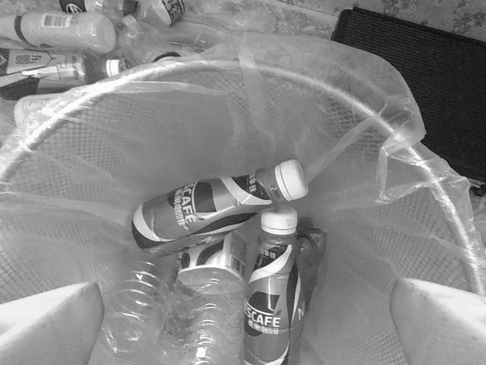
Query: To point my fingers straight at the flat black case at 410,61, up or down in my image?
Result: It's up.
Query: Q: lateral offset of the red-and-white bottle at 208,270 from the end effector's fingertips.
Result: It comes to 3 cm to the left.
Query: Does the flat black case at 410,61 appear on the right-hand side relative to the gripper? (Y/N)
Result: Y
